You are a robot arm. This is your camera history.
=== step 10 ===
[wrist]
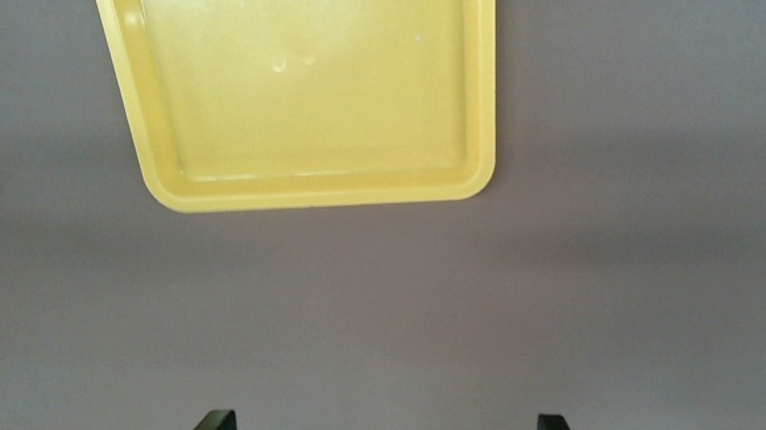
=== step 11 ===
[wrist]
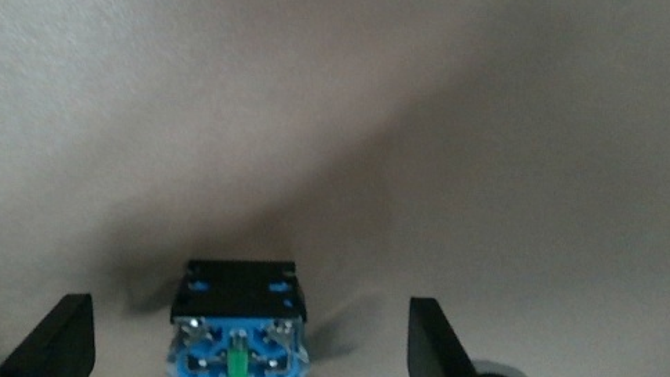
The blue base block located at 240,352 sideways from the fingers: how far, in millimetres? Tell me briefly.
Roughly 3 mm to the left.

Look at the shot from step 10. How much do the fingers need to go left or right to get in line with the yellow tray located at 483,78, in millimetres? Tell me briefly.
Estimate: 65 mm to the right.

